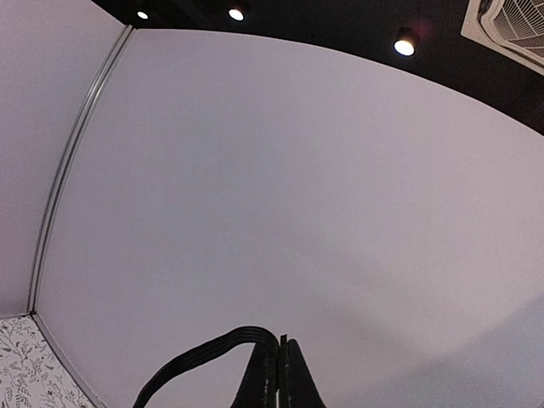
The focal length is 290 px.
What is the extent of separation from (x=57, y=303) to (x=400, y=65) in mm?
2690

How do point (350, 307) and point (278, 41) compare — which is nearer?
point (350, 307)

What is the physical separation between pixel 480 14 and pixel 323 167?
1728mm

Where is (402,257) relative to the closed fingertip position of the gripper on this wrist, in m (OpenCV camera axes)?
(0.178, 0.024, 0.277)

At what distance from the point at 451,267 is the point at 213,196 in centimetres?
39.2

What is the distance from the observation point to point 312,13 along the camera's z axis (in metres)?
2.09

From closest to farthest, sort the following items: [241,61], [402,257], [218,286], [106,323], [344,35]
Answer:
[402,257] < [218,286] < [241,61] < [106,323] < [344,35]

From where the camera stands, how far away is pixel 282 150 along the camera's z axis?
1.487 ft

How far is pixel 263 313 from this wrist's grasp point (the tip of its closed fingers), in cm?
36.1

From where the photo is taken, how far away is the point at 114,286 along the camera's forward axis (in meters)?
0.56

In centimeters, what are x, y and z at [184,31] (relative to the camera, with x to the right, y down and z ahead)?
(-20.8, -40.0, 58.0)

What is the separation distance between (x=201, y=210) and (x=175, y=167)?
107mm

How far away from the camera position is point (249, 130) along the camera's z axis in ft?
1.57

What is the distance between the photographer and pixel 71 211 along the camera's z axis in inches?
25.67

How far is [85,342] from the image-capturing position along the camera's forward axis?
58.6 cm

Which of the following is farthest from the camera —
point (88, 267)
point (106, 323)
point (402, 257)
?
point (88, 267)

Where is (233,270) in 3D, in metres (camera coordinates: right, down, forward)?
(-0.065, 0.111, 0.461)

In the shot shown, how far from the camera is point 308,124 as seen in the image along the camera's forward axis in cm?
44.2

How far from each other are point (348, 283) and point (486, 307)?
0.21m

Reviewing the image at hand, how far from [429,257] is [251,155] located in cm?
31.7

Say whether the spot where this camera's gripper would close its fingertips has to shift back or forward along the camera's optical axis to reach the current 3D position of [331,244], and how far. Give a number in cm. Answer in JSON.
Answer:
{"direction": "forward", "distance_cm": 31.5}

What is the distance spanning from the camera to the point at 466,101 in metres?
0.35

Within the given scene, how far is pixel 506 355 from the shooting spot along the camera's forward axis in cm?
29.0

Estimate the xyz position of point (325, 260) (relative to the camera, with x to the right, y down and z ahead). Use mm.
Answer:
(76, 84, 409)

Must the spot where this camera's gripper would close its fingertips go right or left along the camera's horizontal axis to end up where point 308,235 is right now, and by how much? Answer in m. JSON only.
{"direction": "right", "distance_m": 0.050}

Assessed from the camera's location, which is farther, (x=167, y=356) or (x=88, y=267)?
(x=88, y=267)

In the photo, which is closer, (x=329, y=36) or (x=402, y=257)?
(x=402, y=257)
